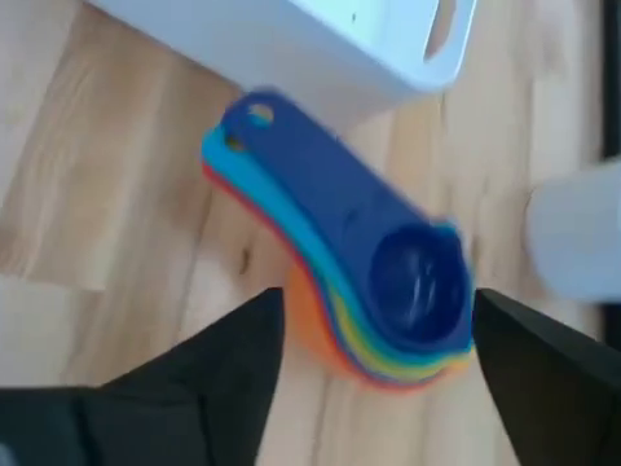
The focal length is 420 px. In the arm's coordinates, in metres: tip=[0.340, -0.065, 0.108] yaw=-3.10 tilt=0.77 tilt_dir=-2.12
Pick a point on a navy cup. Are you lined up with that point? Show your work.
Navy cup: at (414, 280)
Going straight down, the gripper lands at: (257, 326)
Error right in the image ≈ 0.049 m
Error up in the image ≈ 0.018 m
Image right, in the arm's axes = (cos(yaw), sin(yaw)) = (cos(-3.10), sin(-3.10)) = (-0.999, -0.042)
Image up, in the arm's axes = (-sin(yaw), cos(yaw)) = (0.042, -0.999)
Move = error right * image right + error up * image up = 0.049 * (-0.999, -0.042) + 0.018 * (0.042, -0.999) = (-0.048, -0.020) m
Goal = tip + move = (0.340, -0.065) + (-0.048, -0.020) = (0.292, -0.085) m
Length of the move = sqrt((-0.048)^2 + (-0.020)^2) = 0.052 m
Lined up (within 0.02 m)? 0.052 >= 0.02, so no
